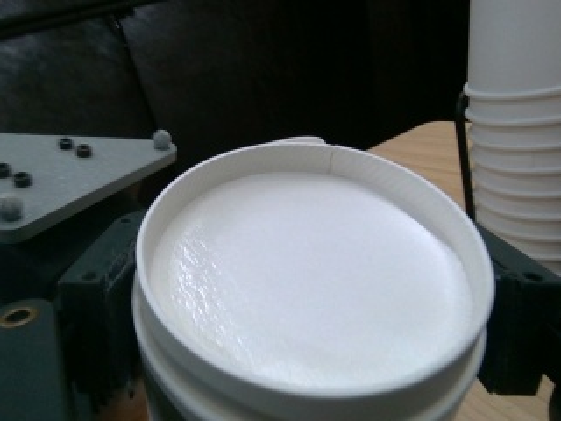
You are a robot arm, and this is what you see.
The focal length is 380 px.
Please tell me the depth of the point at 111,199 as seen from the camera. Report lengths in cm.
It's 11.4 cm away.
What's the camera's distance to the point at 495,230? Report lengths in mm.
Maybe 264 mm.
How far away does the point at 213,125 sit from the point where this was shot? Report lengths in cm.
About 120.1 cm.
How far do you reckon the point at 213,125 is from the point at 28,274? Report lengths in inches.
approx 45.4 in
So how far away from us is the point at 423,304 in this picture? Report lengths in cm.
The point at 423,304 sits about 7.1 cm away.
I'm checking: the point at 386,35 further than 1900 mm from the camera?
no
